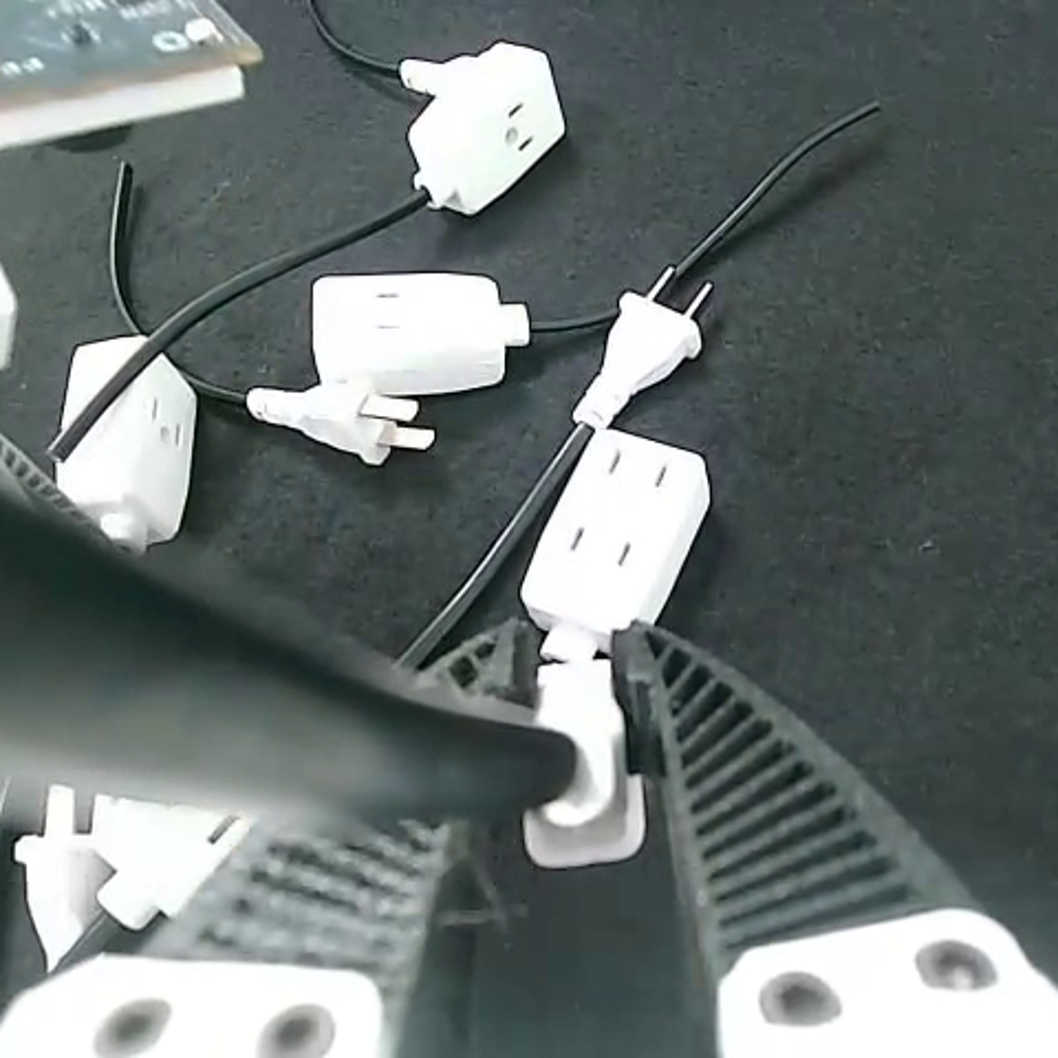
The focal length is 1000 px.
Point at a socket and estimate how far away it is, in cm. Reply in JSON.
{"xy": [128, 441], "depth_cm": 24.7}
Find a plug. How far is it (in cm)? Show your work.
Position in the image: (349, 411)
Endpoints: (330, 447), (351, 384)
Span in pixels = √((351 − 330)² + (447 − 384)²) = 66 px
True span ≈ 1.8 cm
Depth = focal length × true span / span in pixels = 1000 × 1.8 / 66 = 27.3 cm
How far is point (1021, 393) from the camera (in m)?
0.259
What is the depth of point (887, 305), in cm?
27.7
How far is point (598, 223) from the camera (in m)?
0.305
